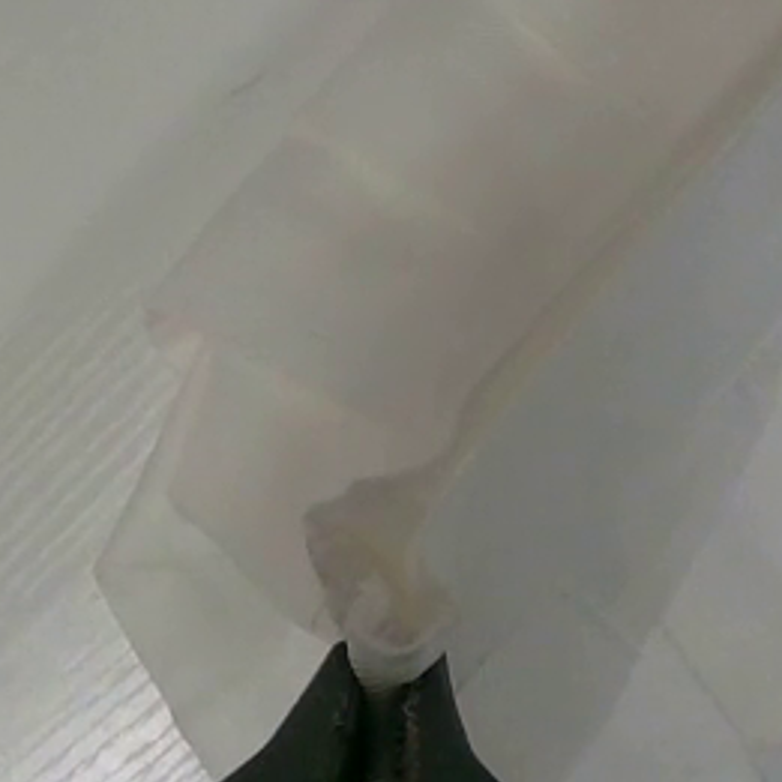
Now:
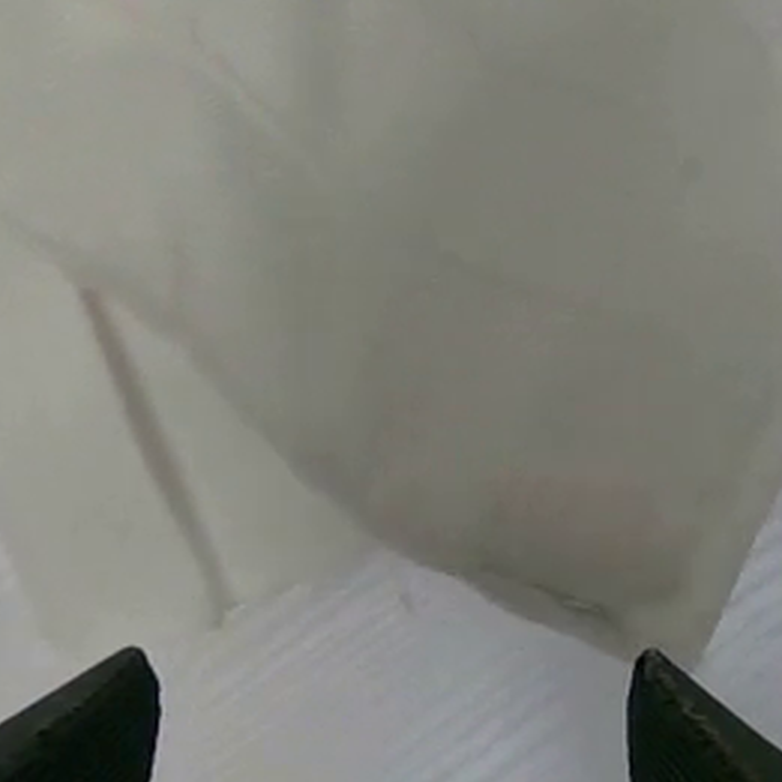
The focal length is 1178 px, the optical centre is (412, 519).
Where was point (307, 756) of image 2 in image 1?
out of view
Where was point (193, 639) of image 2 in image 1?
out of view
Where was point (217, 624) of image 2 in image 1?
out of view
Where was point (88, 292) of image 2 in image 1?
out of view
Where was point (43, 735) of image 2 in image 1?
on the gripper
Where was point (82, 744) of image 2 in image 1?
on the gripper
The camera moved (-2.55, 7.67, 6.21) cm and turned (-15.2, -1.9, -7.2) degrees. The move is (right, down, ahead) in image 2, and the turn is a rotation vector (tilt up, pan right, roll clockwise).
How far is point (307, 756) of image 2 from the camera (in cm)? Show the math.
Match in image 1: out of view, so can't triangulate
Estimated depth ~ 26.5 cm
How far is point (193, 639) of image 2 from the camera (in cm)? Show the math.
Match in image 1: out of view, so can't triangulate
Estimated depth ~ 25.7 cm
